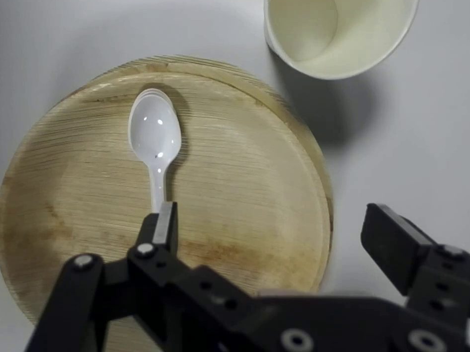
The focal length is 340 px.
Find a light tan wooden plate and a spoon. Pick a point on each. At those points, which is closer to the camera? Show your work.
Light tan wooden plate: at (249, 184), depth: about 27.4 cm
Spoon: at (154, 134), depth: about 24.8 cm
Comparison: 24.8 < 27.4
Answer: spoon
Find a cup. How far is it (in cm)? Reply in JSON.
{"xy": [333, 33], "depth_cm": 25.8}
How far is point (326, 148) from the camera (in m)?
0.286
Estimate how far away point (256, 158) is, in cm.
26.7
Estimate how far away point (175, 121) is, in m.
0.244
